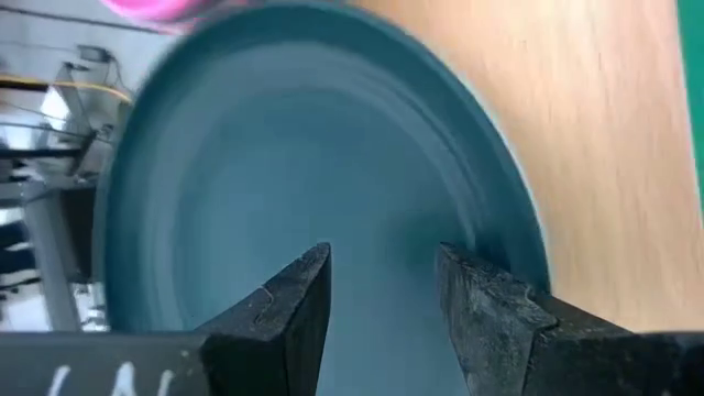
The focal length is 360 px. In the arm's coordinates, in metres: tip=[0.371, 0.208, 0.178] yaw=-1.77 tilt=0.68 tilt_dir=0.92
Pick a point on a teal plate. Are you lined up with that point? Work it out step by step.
Teal plate: pixel (308, 143)
Going straight down, the gripper lands at: (413, 253)
Gap right in the image ~ -0.044 m
Gap up in the image ~ 0.039 m
Image right, in the arm's axes = (cos(yaw), sin(yaw)) = (cos(-1.77), sin(-1.77)) = (-0.198, -0.980)
Image up, in the arm's axes = (-sin(yaw), cos(yaw)) = (0.980, -0.198)
Move = gap right * image right + gap up * image up = -0.044 * (-0.198, -0.980) + 0.039 * (0.980, -0.198) = (0.047, 0.035) m
Target = tip + move = (0.371, 0.208) + (0.047, 0.035) = (0.418, 0.243) m
Distance to move = sqrt(0.047**2 + 0.035**2) = 0.059 m
Lined up (within 0.02 m)? 0.059 >= 0.02, so no
